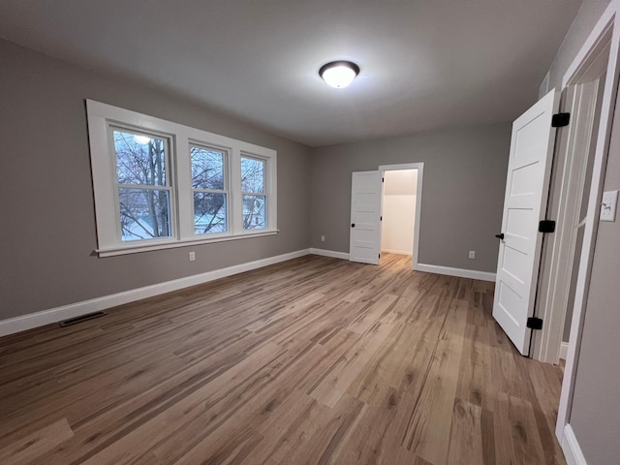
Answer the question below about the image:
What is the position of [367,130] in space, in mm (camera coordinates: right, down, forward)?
(1017, -1803, 4266)

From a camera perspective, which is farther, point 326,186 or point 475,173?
point 326,186

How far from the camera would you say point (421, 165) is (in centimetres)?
438

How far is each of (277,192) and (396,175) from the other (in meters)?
2.90

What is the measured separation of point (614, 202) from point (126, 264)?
12.7 ft

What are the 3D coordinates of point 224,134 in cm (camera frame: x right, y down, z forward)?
(-132, -151, 371)

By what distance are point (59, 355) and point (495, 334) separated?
3738 mm

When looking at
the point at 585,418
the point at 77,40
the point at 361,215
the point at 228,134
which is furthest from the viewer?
the point at 361,215

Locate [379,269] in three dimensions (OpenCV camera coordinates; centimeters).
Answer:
(132, 71, 460)

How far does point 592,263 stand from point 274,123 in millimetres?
3960

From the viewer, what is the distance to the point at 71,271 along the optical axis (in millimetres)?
2449

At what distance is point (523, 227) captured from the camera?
207 centimetres

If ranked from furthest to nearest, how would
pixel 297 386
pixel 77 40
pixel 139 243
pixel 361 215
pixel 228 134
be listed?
1. pixel 361 215
2. pixel 228 134
3. pixel 139 243
4. pixel 77 40
5. pixel 297 386

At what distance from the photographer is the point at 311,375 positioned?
1.71 meters

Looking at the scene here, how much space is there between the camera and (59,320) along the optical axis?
7.86 feet

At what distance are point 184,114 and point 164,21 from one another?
1.54 meters

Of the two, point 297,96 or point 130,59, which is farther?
point 297,96

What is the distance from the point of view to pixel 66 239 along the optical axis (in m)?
2.40

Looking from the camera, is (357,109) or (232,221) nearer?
(357,109)

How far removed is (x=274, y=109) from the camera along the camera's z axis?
11.2 ft

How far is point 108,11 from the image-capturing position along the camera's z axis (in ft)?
5.56

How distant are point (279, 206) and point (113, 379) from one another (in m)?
3.68

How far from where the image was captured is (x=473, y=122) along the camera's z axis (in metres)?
3.80
